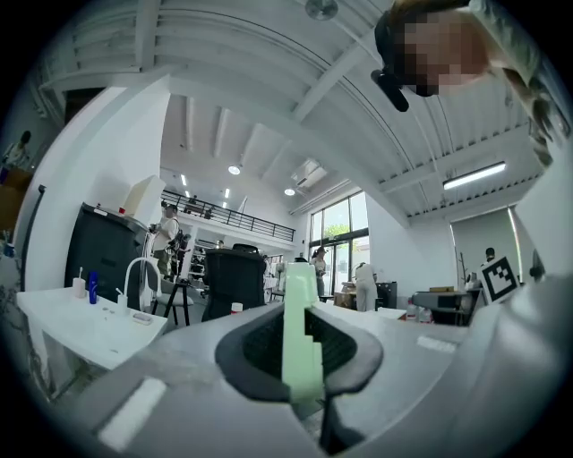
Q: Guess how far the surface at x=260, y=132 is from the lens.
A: Around 4.04m.
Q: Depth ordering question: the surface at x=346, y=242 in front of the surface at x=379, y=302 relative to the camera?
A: No
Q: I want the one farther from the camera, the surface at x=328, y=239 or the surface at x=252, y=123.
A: That's the surface at x=328, y=239.
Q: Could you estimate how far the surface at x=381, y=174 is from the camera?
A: 1.82m, roughly.
